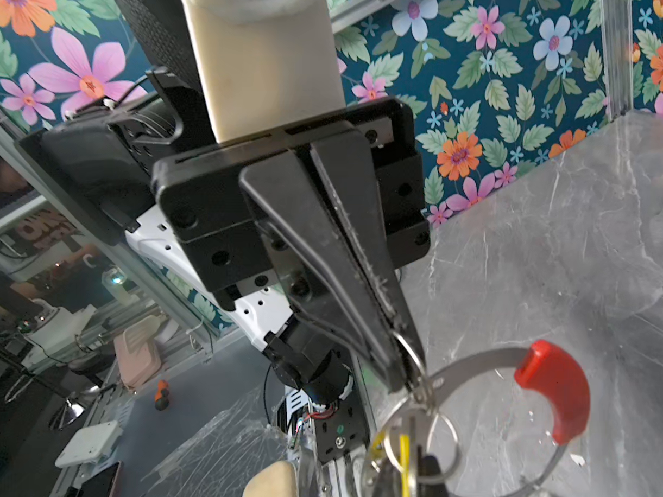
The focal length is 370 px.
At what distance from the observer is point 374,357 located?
95 mm

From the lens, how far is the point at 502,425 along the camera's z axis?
376 mm

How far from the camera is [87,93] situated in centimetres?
65.4

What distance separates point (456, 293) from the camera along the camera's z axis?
563 millimetres

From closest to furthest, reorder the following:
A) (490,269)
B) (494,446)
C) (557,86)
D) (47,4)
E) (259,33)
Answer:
(259,33) < (494,446) < (490,269) < (47,4) < (557,86)

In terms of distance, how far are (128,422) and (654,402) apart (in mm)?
848

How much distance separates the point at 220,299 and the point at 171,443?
60.2 centimetres

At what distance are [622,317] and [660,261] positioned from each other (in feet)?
0.331

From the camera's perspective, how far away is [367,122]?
0.499 ft

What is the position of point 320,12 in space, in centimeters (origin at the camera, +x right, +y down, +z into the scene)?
(-0.2, -7.0, 12.3)

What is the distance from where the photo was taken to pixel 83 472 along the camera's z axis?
720 millimetres

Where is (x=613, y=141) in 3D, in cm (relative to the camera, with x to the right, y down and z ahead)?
(55.1, -19.8, 63.1)

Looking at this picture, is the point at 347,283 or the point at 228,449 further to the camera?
the point at 228,449

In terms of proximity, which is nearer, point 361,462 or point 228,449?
point 361,462

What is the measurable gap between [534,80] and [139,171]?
2.452 ft

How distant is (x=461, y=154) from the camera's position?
758 millimetres

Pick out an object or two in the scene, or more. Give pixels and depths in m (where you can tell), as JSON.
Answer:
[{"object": "keyring", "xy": [481, 359]}, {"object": "yellow-tagged key", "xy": [404, 452], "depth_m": 0.084}]

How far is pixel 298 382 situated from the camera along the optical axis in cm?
46.9
